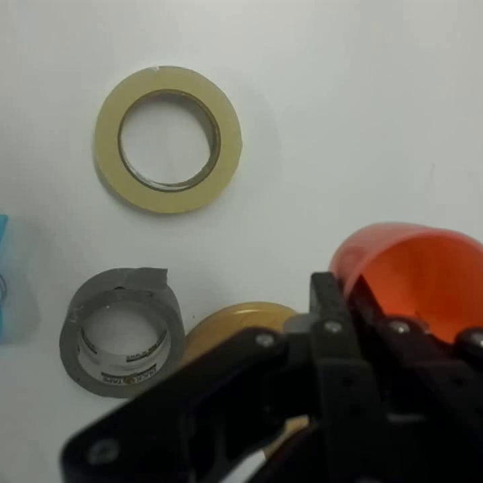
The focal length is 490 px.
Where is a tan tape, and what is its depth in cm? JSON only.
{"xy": [159, 196], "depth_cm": 40.9}
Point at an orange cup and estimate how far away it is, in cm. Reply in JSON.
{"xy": [434, 276], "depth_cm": 20.0}
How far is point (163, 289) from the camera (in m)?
0.406
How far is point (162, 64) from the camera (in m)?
0.398
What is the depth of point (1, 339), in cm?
43.8
